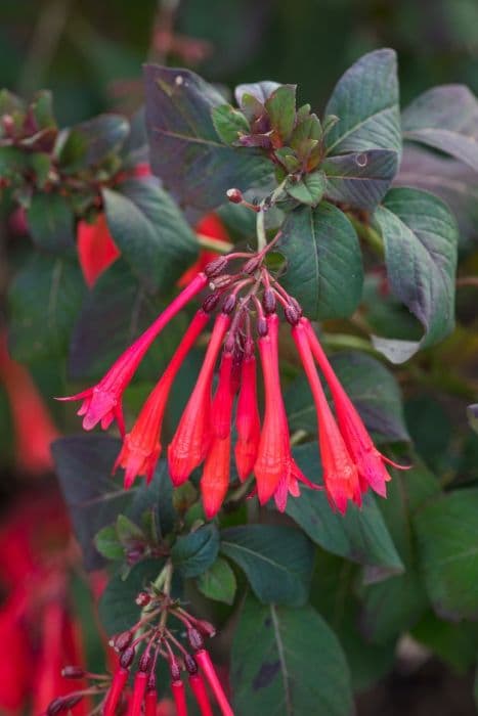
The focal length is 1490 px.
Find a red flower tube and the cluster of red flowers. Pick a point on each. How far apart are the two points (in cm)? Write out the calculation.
Red flower tube: pixel (329, 435), depth ≈ 30.3 cm
Cluster of red flowers: pixel (235, 376), depth ≈ 30.9 cm
Offset in the image plane ≈ 2.2 cm
Depth offset = 30.9 - 30.3 = 0.6 cm
Distance = √(offset in the image plane² + depth offset²) = √(2.2² + 0.6²) = 2.3 cm
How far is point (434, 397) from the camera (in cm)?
44.4
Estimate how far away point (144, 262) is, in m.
0.371
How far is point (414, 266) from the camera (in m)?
0.334
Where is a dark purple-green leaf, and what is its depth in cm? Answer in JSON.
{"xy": [419, 264], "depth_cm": 33.4}
